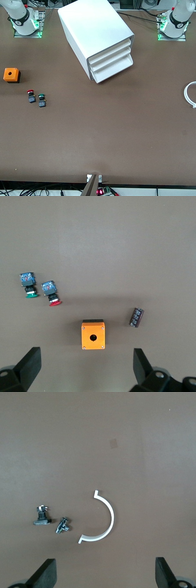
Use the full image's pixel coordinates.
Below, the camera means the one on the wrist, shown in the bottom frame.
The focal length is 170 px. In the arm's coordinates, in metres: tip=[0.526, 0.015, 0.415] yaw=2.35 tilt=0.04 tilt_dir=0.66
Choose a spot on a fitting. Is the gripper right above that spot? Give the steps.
Fitting: at (62, 525)
Going straight down, the gripper lands at: (115, 500)
Gap right in the picture ≈ -0.181 m
Gap up in the picture ≈ -0.081 m
Picture right, in the arm's axes = (cos(yaw), sin(yaw)) = (cos(2.35), sin(2.35)) = (-0.703, 0.711)
Picture up, in the arm's axes = (-sin(yaw), cos(yaw)) = (-0.711, -0.703)
Move = gap right × picture right + gap up × picture up = -0.181 × (-0.703, 0.711) + (-0.081) × (-0.711, -0.703) = (0.185, -0.072) m
New position = tip + move = (0.526, 0.015) + (0.185, -0.072) = (0.711, -0.057) m
Distance to move = √(0.185² + (-0.072)²) = 0.199 m
Lined up (within 0.02 m)? 0.199 ≥ 0.02, so no
